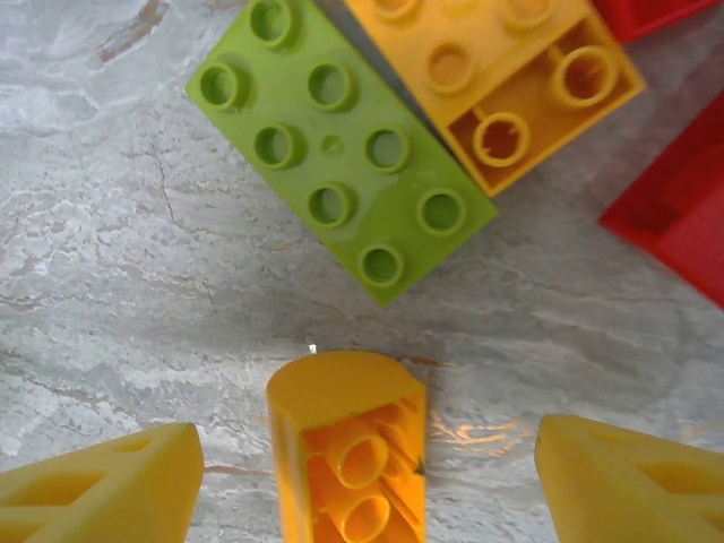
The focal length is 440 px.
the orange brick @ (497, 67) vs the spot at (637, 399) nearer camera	The orange brick @ (497, 67)
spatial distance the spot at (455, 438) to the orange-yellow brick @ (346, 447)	3.8 centimeters
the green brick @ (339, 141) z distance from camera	8.8 centimeters
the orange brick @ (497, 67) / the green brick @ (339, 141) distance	3.2 centimeters
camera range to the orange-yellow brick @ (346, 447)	9.6 centimeters
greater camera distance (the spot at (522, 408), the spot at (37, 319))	The spot at (37, 319)
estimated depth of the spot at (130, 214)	12.6 centimeters
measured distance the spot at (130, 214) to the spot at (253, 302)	4.4 centimeters
